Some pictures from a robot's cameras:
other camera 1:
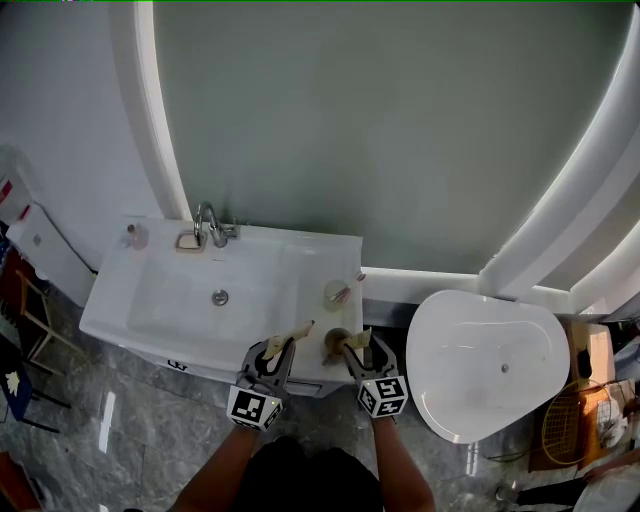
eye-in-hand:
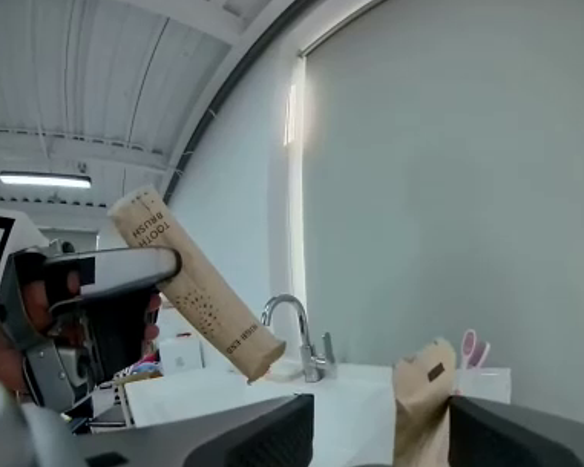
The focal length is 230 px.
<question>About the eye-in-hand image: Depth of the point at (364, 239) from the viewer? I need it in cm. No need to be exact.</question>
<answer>82</answer>
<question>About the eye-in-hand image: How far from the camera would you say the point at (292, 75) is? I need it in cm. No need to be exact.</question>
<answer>138</answer>
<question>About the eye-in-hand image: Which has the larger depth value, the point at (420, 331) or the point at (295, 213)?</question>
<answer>point at (295, 213)</answer>
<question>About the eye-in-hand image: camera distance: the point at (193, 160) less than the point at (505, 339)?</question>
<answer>No</answer>
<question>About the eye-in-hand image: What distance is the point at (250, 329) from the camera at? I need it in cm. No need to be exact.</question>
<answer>19</answer>
